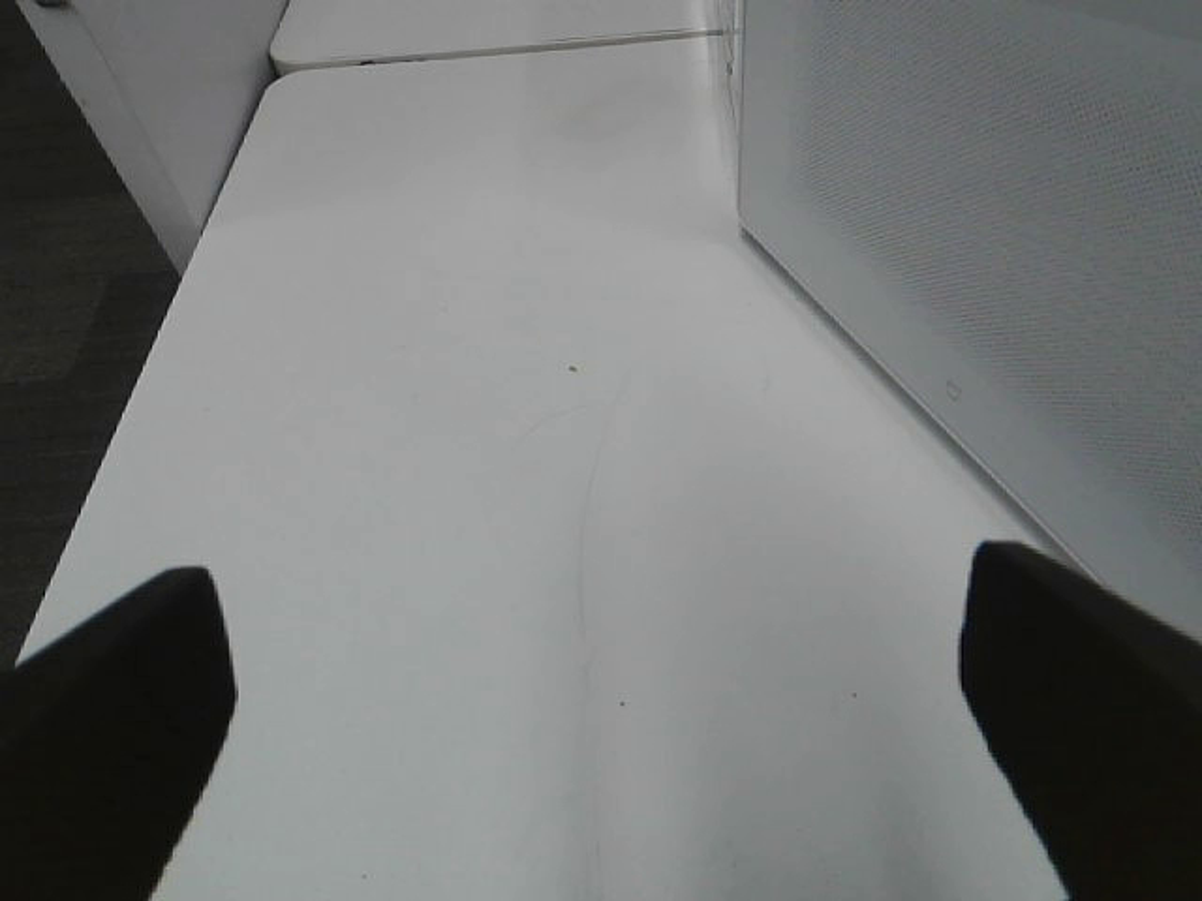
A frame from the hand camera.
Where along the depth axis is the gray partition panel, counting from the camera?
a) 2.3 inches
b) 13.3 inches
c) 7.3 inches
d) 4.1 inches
b) 13.3 inches
